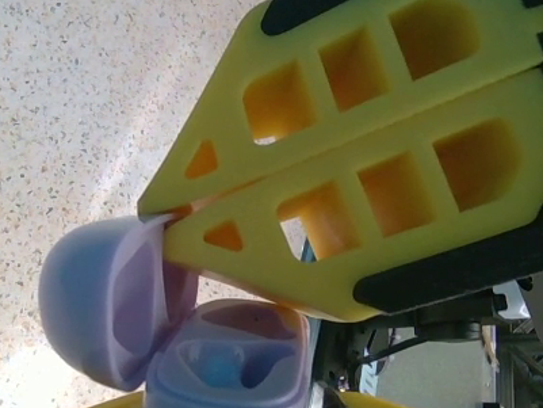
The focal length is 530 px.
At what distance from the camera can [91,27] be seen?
1.060ft

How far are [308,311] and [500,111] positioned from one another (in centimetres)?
3.9

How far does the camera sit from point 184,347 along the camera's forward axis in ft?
0.240

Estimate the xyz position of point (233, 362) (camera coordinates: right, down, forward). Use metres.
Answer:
(-0.005, 0.022, 0.071)

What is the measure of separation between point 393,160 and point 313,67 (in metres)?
0.018

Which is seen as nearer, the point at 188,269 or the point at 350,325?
the point at 188,269

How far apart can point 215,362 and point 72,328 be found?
0.020 metres

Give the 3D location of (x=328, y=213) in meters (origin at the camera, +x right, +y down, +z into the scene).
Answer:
(0.009, 0.002, 0.083)

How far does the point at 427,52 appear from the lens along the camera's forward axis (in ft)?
0.272

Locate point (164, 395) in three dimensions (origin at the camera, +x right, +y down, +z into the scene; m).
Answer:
(-0.013, 0.024, 0.064)

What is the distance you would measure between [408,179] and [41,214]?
238 millimetres

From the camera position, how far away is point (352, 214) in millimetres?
76

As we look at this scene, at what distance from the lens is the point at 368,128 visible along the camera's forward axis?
76mm

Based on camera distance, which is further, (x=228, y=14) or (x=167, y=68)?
(x=228, y=14)

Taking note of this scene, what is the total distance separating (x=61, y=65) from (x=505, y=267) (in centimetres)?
28.7

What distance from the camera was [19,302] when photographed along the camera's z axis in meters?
0.250

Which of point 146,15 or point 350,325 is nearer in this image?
point 146,15

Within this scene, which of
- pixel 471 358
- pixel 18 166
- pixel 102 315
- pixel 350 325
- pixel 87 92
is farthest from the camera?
pixel 471 358

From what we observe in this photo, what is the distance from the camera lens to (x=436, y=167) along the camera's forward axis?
0.074 meters

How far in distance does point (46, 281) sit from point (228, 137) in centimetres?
3.4

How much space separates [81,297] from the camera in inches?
2.67

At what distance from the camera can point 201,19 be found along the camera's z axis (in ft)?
1.376

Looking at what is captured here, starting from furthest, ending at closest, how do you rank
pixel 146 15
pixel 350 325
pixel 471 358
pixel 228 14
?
1. pixel 471 358
2. pixel 350 325
3. pixel 228 14
4. pixel 146 15
